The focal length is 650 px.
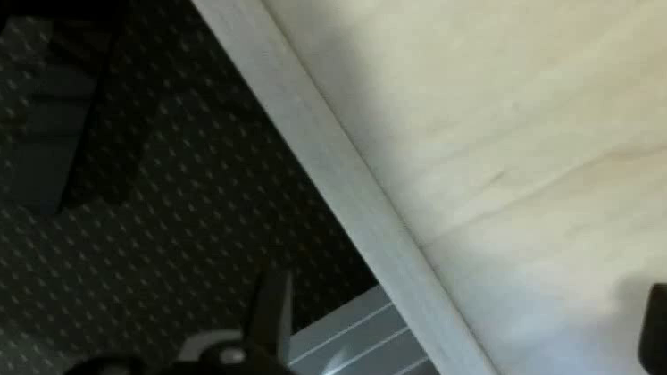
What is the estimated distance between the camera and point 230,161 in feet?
3.155

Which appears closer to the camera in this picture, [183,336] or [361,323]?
[361,323]

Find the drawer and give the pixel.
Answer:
(587,79)

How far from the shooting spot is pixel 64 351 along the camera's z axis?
1027 millimetres

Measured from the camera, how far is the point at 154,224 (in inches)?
38.59

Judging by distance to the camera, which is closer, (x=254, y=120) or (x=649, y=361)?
(x=649, y=361)

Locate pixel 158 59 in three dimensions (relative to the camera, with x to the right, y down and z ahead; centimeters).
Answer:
(-24.1, -17.6, 92.6)

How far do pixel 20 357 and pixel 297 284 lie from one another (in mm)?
452

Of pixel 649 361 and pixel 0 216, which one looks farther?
pixel 0 216

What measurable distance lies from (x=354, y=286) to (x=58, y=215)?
451 millimetres

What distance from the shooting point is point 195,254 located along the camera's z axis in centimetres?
99.4

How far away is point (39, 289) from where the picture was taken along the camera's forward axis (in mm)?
1002

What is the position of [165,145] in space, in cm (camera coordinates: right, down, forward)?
(-24.0, -5.9, 95.4)

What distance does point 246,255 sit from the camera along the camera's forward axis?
3.270 feet

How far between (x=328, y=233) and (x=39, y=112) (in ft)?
1.442

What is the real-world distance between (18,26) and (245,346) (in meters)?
0.937

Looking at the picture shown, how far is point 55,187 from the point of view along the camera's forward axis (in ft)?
3.140

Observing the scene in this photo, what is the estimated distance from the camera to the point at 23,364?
1.034 metres
